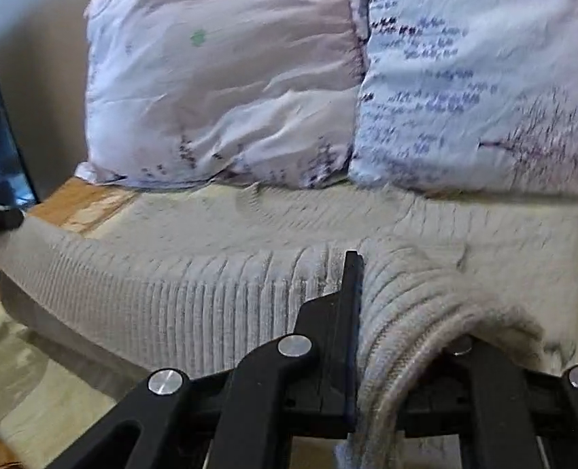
Operator: Check whether the distance from the camera to pixel (x=75, y=225) exceeds 0.3 m. Format: JSON
Robot: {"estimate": true}
Operator: What's the spatial distance between pixel (x=209, y=0) and pixel (x=321, y=312) (m)? Round it. Format: JSON
Robot: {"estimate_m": 0.50}
Operator: How far back from the lens is pixel (x=415, y=342) (m)? Round it. Format: JSON
Robot: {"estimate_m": 0.08}
Operator: Please tell me whether pixel (x=209, y=0) or pixel (x=105, y=374) is farther from the camera. Format: JSON
Robot: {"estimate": "pixel (x=209, y=0)"}
Operator: Which is nearer to the camera, would you say: pixel (x=321, y=312) or pixel (x=98, y=168)? Format: JSON
Robot: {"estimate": "pixel (x=321, y=312)"}
Operator: I'd like the distance from the camera to pixel (x=257, y=383). Use m. Round it. Format: JSON
Robot: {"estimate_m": 0.08}
Operator: What distance is there between pixel (x=105, y=374) and pixel (x=75, y=225) (m)? Round it. Format: JSON
Robot: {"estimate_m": 0.37}
